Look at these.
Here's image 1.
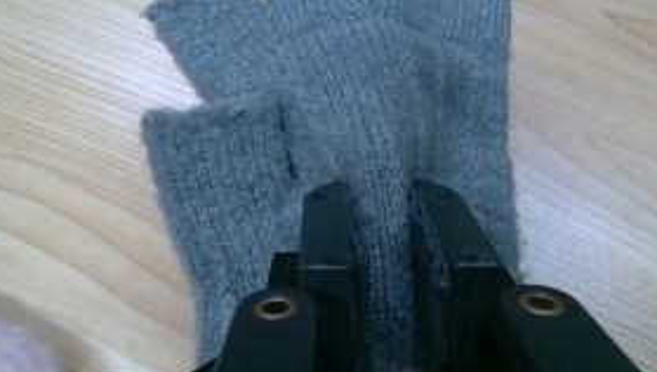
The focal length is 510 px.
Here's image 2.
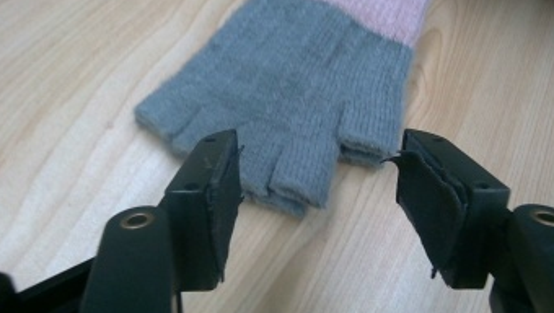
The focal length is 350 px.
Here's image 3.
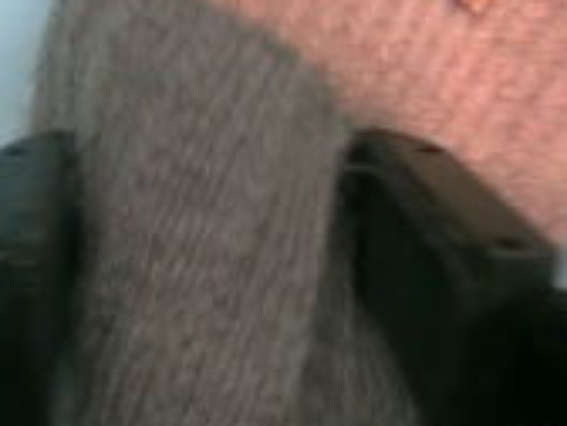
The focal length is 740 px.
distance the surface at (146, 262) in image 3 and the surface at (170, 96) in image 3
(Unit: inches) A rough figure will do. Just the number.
1

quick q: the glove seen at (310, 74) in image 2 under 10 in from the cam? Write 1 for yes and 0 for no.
1

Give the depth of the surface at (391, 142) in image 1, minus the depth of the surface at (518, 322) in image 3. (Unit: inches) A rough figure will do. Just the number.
1

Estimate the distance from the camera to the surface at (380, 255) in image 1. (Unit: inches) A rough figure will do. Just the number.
4

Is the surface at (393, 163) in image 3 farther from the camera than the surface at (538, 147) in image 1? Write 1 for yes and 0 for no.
0

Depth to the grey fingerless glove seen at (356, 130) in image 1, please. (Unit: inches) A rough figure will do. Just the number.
4

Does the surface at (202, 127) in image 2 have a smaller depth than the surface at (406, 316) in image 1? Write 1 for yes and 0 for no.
0

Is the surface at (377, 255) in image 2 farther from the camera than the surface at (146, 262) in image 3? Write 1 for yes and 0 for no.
1

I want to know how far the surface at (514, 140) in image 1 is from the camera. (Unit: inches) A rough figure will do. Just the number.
7

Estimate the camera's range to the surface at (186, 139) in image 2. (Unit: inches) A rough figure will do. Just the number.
7

